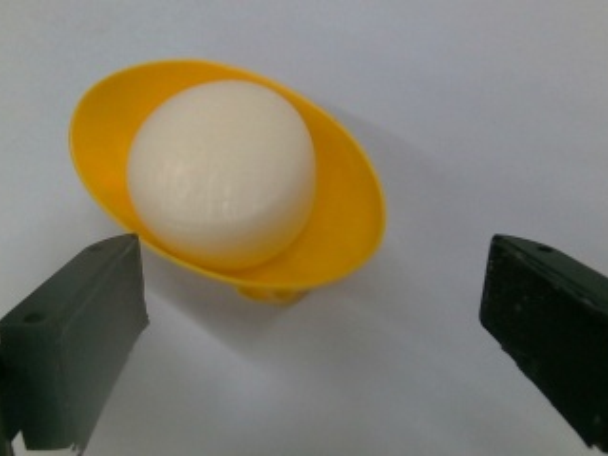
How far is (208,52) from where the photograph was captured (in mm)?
237

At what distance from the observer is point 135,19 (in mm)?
252

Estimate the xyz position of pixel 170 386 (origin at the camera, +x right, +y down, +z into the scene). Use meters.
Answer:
(-0.056, 0.066, 0.167)

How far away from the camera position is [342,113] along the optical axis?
0.21 m

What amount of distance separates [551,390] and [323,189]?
98 mm

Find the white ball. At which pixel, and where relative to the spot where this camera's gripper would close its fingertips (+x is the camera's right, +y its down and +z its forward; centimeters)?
(221, 171), offset (-2.7, -2.6, 1.5)

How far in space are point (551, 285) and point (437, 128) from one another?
0.462 feet

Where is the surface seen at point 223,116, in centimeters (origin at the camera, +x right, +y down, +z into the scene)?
(-2.7, -3.7, 13.5)

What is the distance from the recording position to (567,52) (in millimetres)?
217

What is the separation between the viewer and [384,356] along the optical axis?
0.17 meters

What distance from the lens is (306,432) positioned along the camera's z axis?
0.16 m

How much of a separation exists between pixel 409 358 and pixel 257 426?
0.215ft

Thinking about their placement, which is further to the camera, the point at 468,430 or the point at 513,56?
the point at 513,56

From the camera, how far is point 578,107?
0.670 ft

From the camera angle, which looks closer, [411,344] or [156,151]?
[156,151]

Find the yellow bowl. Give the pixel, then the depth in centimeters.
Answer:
(342, 215), 15.0 centimeters

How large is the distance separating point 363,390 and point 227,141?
108 millimetres

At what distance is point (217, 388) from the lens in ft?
0.54

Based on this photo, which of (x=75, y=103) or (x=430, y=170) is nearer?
(x=430, y=170)
